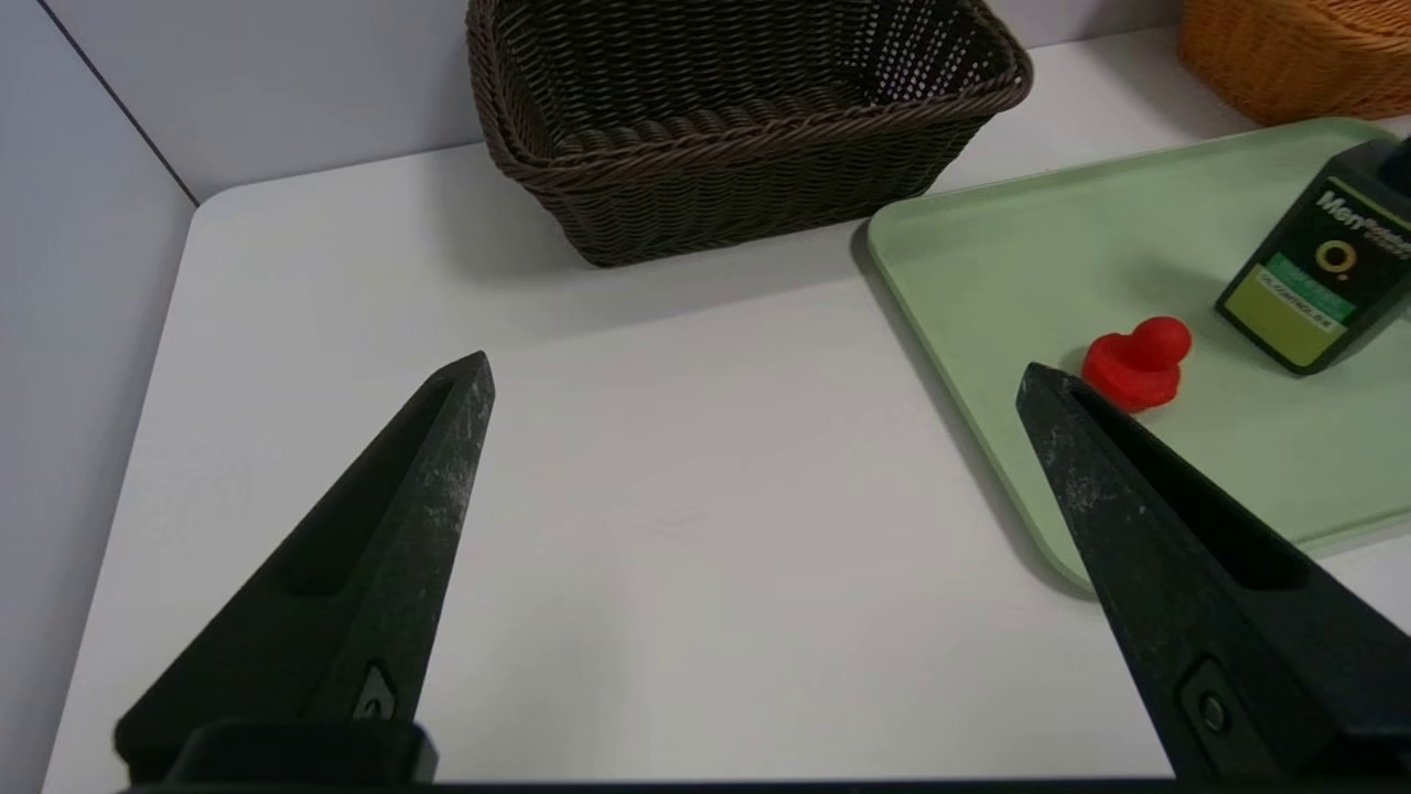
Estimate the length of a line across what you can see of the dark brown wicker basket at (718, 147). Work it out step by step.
Real size: about 26.2 cm
Edge pixels: (485, 132), (975, 132)
Size in the image = 975 - 485 = 490 px
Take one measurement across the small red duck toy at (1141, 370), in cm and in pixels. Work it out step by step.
Real size: about 3.7 cm
Edge pixels: (1128, 334), (1155, 406)
Size in the image = sqrt((1155 - 1128)^2 + (406 - 334)^2) = 77 px
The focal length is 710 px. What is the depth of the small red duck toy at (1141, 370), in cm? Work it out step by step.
Distance = focal length * real size / size in the image = 710 * 3.7 / 77 = 34.1 cm
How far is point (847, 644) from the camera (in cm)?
30.1
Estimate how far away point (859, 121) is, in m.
0.356
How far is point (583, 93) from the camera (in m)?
0.495
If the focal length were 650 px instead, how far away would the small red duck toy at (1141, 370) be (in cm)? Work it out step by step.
Distance = focal length * real size / size in the image = 650 * 3.7 / 77 = 31.2 cm
